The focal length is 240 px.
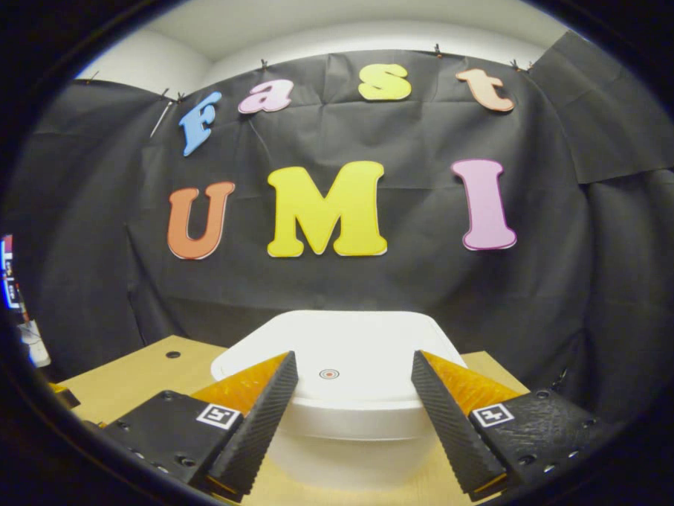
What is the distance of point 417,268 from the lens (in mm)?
607

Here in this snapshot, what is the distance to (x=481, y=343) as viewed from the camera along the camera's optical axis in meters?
0.579

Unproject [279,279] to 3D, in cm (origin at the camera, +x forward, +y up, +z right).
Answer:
(67.9, -8.7, -16.9)

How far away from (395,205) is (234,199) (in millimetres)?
510

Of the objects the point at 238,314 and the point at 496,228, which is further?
the point at 238,314

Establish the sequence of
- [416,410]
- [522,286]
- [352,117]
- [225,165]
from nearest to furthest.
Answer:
[416,410] → [522,286] → [352,117] → [225,165]

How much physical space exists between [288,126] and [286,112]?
3.19 inches

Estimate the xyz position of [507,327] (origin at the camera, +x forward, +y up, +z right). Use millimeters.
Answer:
(552, -257, 517)

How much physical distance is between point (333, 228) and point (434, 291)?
13.40 inches

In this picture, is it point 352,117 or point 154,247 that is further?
point 154,247

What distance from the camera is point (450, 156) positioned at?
0.590m

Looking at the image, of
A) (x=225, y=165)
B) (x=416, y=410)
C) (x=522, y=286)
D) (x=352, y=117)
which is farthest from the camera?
(x=225, y=165)

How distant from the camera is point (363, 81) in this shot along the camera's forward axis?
65.4cm

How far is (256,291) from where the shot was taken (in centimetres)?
68.6

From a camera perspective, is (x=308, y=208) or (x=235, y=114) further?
(x=235, y=114)

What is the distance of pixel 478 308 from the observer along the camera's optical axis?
0.573 m

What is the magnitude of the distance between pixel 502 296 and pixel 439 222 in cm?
31.6

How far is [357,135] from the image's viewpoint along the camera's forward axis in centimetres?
65.0

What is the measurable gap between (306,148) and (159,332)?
3.273 ft

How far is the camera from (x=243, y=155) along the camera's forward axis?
2.338ft

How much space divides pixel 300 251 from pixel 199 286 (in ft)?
1.312

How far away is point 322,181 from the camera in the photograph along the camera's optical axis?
65.7cm

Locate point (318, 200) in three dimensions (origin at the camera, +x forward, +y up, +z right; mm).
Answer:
(658, 169, -54)
